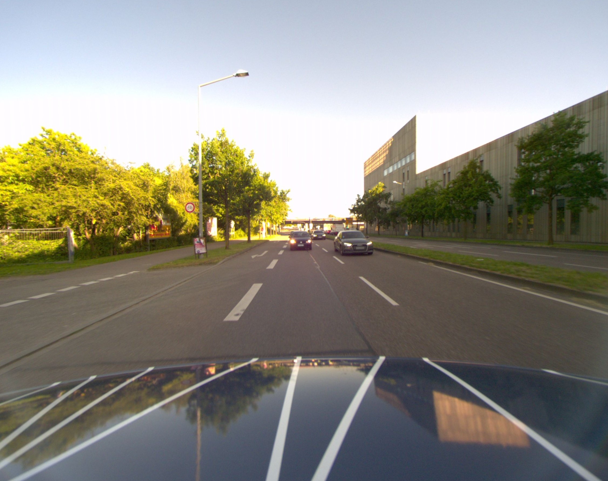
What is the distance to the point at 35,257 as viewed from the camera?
13.6 metres

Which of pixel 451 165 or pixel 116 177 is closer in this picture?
pixel 116 177

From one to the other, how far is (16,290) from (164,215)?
18665 mm

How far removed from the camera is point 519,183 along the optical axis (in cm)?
2159

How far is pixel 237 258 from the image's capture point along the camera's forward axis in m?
15.2

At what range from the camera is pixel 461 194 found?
2868 cm

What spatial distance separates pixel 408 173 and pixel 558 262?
52.8m

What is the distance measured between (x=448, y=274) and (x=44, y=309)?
1113 cm

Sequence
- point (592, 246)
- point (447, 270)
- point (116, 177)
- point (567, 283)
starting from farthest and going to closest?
point (592, 246)
point (116, 177)
point (447, 270)
point (567, 283)

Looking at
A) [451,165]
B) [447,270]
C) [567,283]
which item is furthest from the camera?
[451,165]

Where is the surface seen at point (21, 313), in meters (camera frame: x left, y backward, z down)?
(6.20, -5.32, 1.59)

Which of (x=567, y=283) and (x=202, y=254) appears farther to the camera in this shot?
(x=202, y=254)

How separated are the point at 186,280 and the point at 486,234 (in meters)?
41.0

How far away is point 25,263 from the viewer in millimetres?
13102

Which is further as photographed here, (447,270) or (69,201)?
(69,201)

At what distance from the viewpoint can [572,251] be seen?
17399mm

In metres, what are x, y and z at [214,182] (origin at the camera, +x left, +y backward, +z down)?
(6.16, -16.67, -3.96)

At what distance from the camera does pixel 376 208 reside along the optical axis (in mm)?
58061

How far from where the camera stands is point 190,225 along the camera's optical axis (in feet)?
90.3

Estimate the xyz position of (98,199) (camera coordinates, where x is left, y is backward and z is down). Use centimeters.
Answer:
(1272, -1492, -255)

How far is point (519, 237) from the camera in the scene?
30.8 metres

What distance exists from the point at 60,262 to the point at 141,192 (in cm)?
622

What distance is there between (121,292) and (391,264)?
9.90 metres
